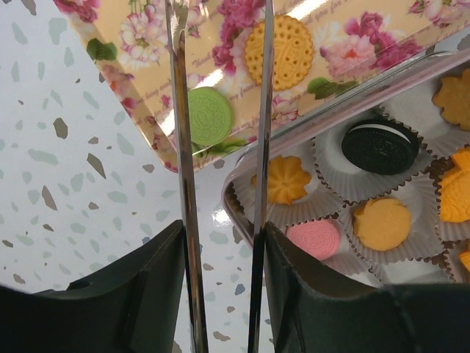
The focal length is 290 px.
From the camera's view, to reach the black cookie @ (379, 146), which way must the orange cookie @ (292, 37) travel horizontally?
right
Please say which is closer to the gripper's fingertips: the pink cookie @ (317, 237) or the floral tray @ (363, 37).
pink cookie
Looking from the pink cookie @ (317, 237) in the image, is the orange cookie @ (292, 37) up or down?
up
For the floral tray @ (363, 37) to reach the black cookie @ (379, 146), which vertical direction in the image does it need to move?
down
